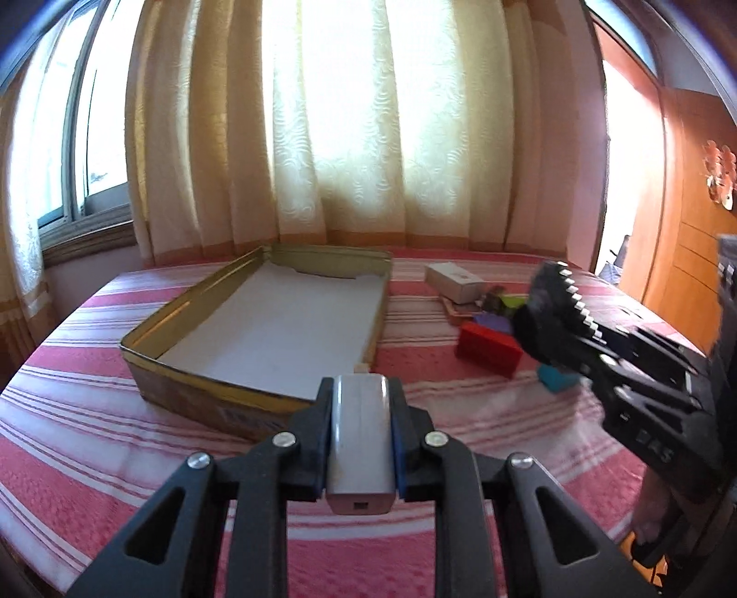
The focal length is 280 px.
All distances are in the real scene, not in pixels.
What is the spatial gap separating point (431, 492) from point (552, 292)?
125mm

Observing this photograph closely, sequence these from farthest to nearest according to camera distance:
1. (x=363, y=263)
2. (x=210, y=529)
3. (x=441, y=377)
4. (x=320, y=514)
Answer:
1. (x=363, y=263)
2. (x=441, y=377)
3. (x=320, y=514)
4. (x=210, y=529)

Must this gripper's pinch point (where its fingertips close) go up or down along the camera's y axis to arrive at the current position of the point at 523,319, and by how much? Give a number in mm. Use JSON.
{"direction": "up", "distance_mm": 32}

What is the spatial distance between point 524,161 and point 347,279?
19.65 inches

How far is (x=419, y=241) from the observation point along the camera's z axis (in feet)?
1.908

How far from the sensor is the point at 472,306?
315 mm

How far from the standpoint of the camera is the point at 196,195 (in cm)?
42.9

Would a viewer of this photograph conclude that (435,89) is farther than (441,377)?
Yes

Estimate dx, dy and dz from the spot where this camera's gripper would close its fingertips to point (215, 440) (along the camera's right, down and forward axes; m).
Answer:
(-0.098, 0.051, 0.030)

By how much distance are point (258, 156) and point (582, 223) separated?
3.072 feet

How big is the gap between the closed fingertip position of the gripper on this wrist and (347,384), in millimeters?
28

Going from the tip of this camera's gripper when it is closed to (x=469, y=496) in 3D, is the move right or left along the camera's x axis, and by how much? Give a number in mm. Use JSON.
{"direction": "right", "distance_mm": 27}

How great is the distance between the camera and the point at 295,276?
400 millimetres

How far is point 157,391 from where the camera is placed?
165 mm

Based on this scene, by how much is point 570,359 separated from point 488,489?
9.5 cm

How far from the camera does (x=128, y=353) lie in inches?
6.15

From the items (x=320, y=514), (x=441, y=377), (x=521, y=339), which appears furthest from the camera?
(x=441, y=377)

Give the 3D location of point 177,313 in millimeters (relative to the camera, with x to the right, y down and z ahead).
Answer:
(-181, -1, 237)

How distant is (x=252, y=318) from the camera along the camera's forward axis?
293 mm

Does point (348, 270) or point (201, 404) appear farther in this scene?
point (348, 270)

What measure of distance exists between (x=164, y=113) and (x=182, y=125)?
0.054 metres

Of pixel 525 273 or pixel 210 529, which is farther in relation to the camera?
pixel 525 273

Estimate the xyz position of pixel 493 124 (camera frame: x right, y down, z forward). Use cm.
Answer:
(29.0, -41.4, 45.8)

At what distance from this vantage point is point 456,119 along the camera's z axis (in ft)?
1.420

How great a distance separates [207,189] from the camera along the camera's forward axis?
432mm

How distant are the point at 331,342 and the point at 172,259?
458mm

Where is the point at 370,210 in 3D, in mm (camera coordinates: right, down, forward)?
(20, -202, 523)
